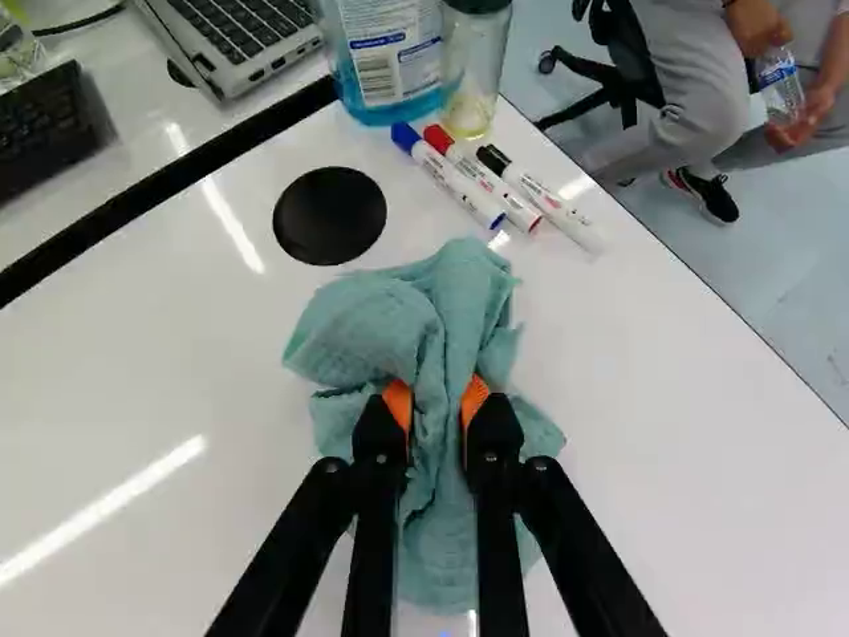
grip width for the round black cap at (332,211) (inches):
4
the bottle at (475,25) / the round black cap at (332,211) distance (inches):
6
